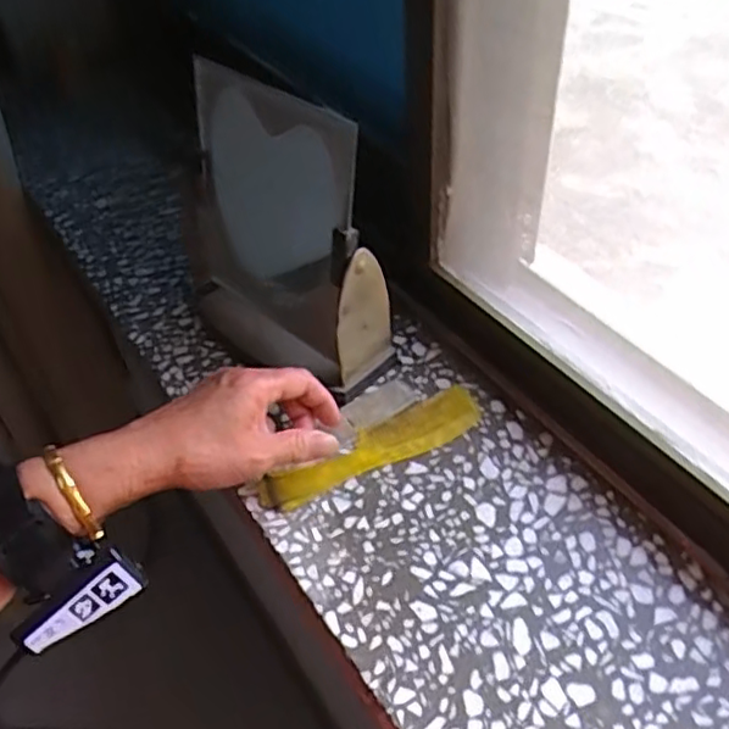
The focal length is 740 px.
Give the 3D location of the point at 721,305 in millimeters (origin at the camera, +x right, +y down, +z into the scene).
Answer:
(1036, -172, 2137)

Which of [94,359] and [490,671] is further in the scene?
[94,359]

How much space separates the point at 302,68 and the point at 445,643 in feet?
2.820

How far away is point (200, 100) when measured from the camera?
19.56 inches

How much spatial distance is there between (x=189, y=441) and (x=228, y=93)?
0.219 m

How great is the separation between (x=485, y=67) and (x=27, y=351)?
94.6 centimetres

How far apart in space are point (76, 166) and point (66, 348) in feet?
1.505

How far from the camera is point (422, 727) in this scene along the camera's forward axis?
366 mm

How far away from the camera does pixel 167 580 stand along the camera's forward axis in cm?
142.2

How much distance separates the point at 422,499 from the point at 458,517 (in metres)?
0.025

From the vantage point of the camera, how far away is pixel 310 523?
44.8cm

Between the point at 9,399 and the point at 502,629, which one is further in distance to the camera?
the point at 9,399

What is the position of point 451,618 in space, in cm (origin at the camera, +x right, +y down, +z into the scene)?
(4.8, 13.9, 40.3)

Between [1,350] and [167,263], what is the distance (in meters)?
0.647

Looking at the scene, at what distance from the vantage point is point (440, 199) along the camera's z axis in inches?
19.65

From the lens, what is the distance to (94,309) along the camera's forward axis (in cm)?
104.4

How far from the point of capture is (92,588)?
398mm

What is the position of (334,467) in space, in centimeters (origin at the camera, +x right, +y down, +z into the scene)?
(-1.9, 6.6, 47.2)

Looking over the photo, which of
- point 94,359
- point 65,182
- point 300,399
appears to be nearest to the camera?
point 300,399

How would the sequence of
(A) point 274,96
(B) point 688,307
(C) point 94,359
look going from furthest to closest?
(B) point 688,307 > (C) point 94,359 > (A) point 274,96

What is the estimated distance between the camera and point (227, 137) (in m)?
0.493

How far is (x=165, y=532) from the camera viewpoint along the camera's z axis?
1.411 m

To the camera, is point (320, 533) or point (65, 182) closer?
point (320, 533)
